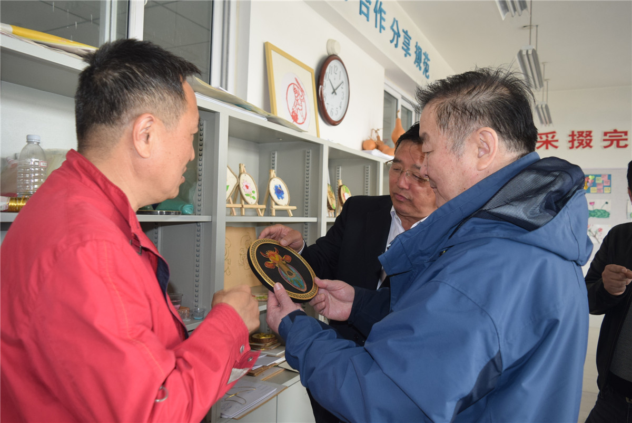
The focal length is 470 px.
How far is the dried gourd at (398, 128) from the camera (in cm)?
372.7
